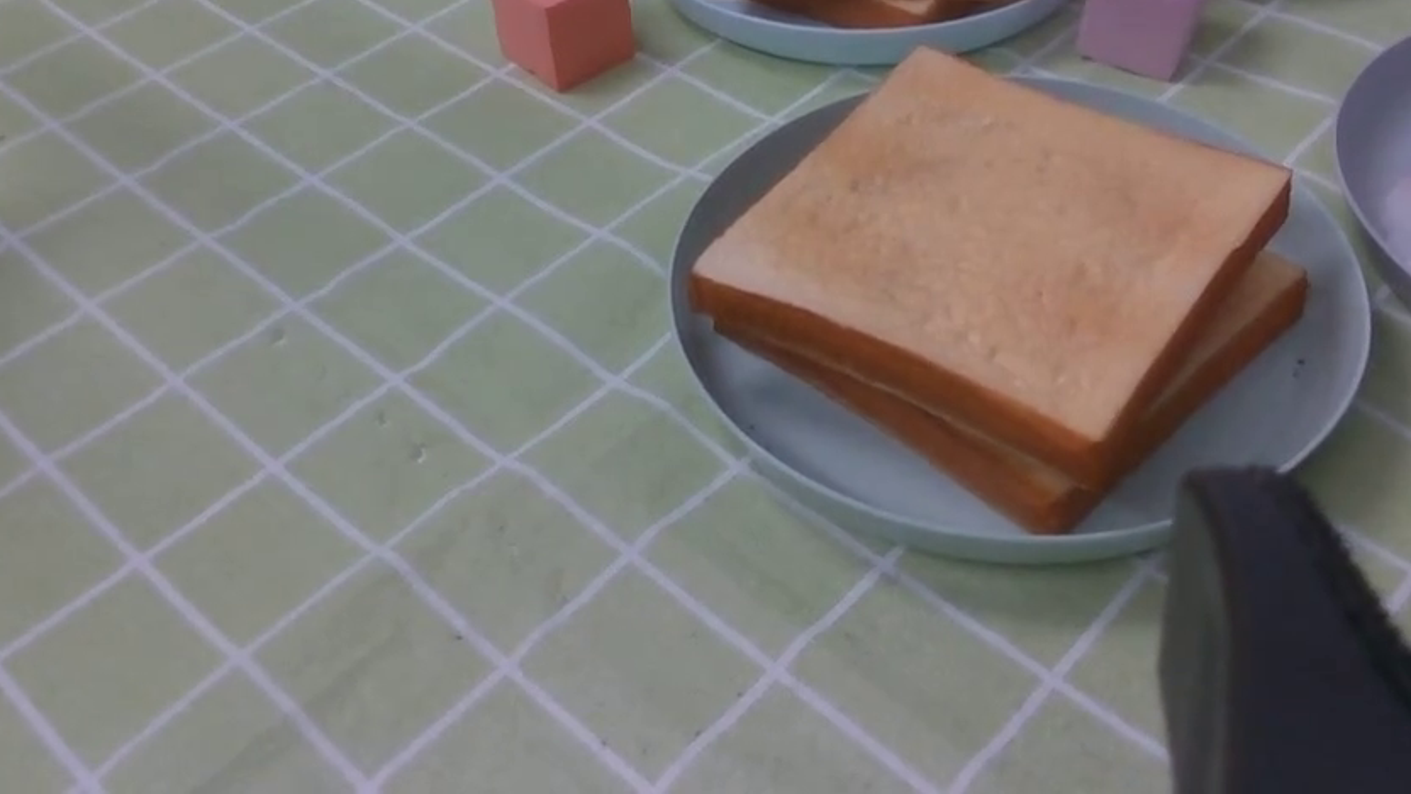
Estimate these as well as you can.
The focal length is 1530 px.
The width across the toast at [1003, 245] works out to 0.114 m.
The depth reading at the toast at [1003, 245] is 0.391 m.
